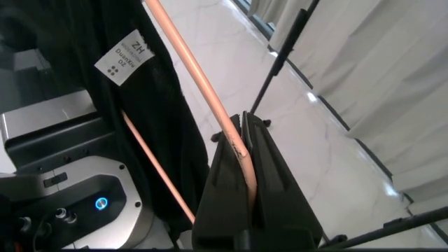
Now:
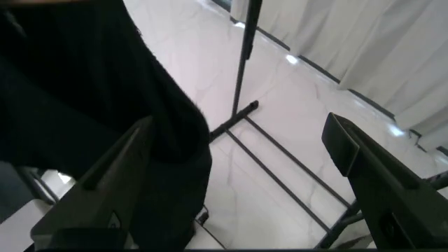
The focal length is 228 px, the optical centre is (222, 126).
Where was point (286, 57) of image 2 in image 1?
[307, 93]
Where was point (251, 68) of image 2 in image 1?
[273, 92]
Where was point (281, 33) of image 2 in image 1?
[309, 72]
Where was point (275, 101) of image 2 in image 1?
[286, 126]
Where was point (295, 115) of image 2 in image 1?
[301, 144]
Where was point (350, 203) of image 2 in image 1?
[328, 239]
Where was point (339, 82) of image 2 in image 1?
[348, 130]
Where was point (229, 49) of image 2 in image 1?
[258, 70]
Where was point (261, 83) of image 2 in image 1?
[278, 108]
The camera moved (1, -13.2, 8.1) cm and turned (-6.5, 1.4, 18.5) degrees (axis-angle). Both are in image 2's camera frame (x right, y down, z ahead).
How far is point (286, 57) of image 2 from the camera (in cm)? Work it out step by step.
In image 1: (307, 93)
Lens distortion: small
Corrected for the turn = (307, 93) rotated by (6.5, -1.4, -18.5) degrees = (284, 42)
Disparity in y = 42 - 57 = -15 px
Pixels from centre = 42 - 126 = -84 px
Depth = (focal length × move down - pixels from centre × move ahead) / disparity = (228 × (-13.2) - (-84) × 8.1) / (-15) = (-3009.6 - (-680.4)) / (-15) = -2329.2 / (-15) = 155.3 cm
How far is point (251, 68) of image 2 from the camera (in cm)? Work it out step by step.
In image 1: (273, 92)
Lens distortion: small
Corrected for the turn = (273, 92) rotated by (6.5, -1.4, -18.5) degrees = (251, 52)
Disparity in y = 52 - 68 = -16 px
Pixels from centre = 52 - 126 = -74 px
Depth = (focal length × move down - pixels from centre × move ahead) / disparity = (228 × (-13.2) - (-74) × 8.1) / (-16) = (-3009.6 - (-599.4)) / (-16) = -2410.2 / (-16) = 150.6 cm
